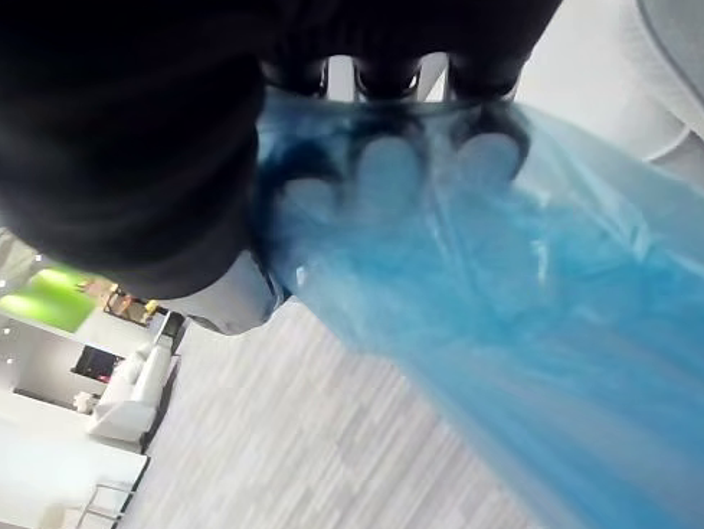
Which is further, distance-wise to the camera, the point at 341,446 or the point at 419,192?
the point at 341,446

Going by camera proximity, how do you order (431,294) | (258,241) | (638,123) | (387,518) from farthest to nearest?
(387,518) > (638,123) > (431,294) > (258,241)

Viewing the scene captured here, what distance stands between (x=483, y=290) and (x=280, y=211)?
3.54 inches

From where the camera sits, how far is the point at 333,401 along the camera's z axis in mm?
1576

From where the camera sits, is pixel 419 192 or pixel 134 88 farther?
pixel 419 192

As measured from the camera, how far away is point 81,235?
0.05m

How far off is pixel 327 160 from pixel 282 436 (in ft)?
6.21

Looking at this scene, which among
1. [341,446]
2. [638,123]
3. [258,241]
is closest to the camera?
[258,241]

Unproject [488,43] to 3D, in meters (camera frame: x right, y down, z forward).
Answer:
(0.019, -0.030, 0.063)

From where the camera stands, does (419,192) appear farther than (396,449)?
No

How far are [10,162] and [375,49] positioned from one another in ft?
0.15

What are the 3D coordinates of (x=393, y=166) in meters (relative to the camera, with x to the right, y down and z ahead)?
(0.009, -0.021, 0.095)

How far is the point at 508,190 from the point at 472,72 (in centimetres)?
4.8

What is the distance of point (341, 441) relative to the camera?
139.3 centimetres

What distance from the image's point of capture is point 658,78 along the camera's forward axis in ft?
1.43

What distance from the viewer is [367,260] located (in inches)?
4.14

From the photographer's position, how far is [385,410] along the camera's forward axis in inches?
50.16

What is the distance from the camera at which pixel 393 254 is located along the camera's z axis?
0.11 metres

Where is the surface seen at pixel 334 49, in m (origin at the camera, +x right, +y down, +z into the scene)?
(-0.002, -0.029, 0.060)

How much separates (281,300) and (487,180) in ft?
0.19

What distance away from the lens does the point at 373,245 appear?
0.10m

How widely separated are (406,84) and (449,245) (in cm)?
4.5

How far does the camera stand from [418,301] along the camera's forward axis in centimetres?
13.0
